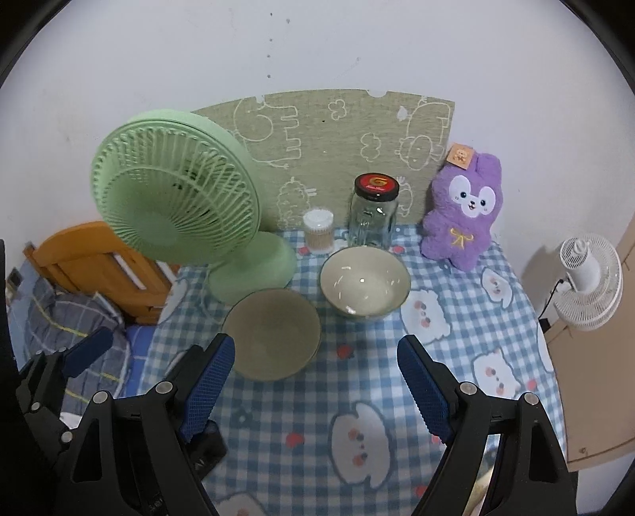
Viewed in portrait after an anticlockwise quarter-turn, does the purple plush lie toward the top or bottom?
Top

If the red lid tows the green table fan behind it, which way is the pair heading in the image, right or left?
Right

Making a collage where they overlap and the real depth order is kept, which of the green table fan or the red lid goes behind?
The red lid

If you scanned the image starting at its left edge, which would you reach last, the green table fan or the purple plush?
The purple plush

